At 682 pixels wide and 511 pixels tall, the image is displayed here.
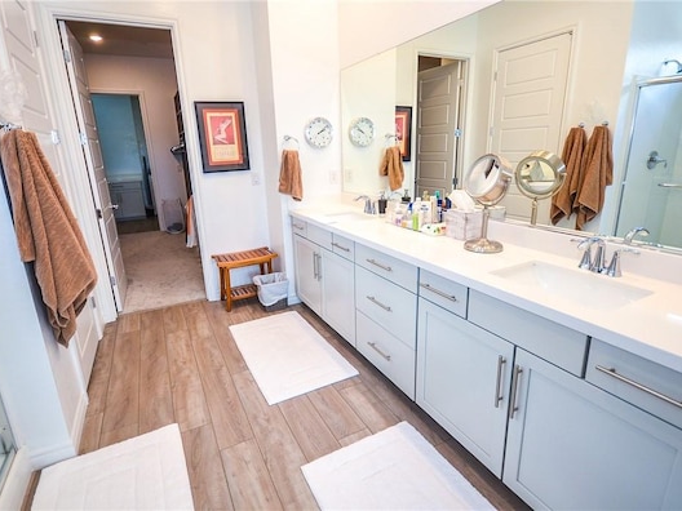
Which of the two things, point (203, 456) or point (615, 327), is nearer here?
point (615, 327)

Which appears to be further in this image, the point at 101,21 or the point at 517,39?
the point at 101,21

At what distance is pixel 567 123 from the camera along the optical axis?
1.65m

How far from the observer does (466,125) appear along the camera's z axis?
6.98ft

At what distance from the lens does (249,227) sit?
350 centimetres

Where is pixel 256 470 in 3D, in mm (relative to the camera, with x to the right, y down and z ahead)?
(-381, 963, 1652)

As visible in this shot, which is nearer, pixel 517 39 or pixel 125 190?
pixel 517 39

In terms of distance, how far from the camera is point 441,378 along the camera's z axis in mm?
1712

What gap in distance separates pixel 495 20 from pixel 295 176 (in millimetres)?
1692

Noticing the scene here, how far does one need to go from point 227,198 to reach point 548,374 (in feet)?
9.37

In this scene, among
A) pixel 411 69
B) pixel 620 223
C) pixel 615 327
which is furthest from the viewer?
pixel 411 69

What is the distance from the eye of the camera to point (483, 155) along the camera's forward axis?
2.01 meters

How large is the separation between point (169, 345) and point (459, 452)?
2.08m

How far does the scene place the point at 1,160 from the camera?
4.44ft

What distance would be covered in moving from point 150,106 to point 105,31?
5.52 feet

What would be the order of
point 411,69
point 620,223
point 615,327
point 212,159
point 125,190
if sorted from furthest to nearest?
point 125,190
point 212,159
point 411,69
point 620,223
point 615,327

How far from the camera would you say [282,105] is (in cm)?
296

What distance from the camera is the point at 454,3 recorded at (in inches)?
79.5

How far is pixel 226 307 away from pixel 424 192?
196 centimetres

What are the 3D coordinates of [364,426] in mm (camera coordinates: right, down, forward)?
(119, 870, 1891)

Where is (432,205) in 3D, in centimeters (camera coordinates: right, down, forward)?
(55, -30, 227)

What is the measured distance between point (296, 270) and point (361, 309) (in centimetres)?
113

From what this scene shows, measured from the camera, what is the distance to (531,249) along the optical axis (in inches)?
71.2
